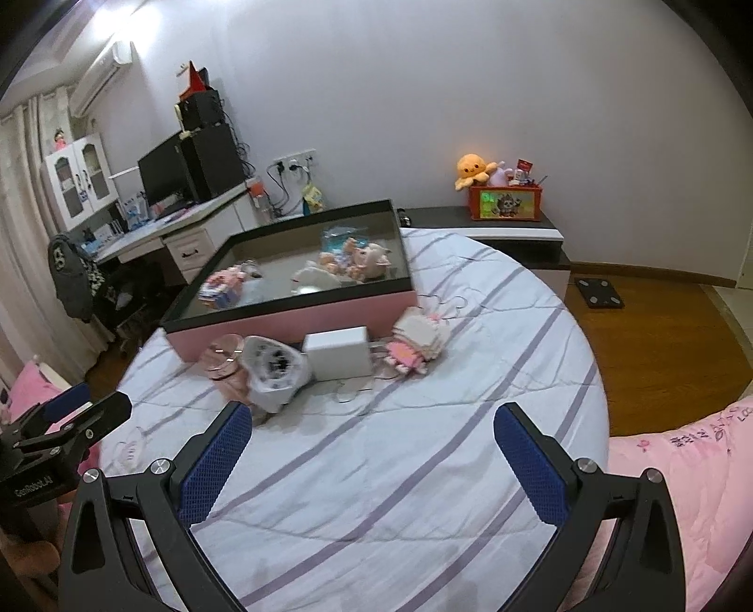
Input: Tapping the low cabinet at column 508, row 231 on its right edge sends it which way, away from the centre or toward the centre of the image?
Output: Toward the centre
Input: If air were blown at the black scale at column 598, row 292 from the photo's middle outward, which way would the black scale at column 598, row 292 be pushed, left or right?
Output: Right
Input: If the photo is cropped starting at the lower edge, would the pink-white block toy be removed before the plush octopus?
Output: Yes
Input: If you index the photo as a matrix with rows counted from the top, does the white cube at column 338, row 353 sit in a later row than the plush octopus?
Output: Yes
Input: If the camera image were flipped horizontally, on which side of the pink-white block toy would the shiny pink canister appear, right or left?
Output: Right
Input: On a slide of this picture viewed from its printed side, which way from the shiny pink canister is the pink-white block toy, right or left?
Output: Right
